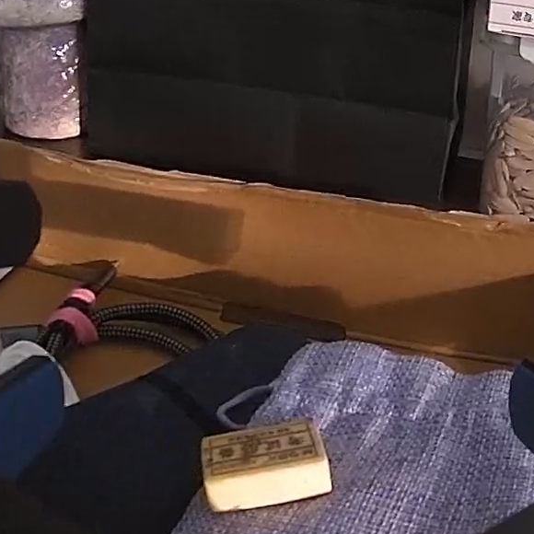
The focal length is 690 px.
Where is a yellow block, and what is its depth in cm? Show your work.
Position in the image: (268, 473)
Opposite edges: (202, 477), (327, 455)
Size in pixels = √((327 - 202)² + (477 - 455)²) = 127 px
Real size ≈ 3.1 cm
Distance from the camera = focal length · real size / size in pixels = 690 · 3.1 / 127 = 16.8 cm
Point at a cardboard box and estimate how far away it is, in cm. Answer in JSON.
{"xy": [377, 265], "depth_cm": 28.5}
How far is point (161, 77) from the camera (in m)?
0.448
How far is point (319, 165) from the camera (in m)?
0.433
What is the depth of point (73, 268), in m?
0.332
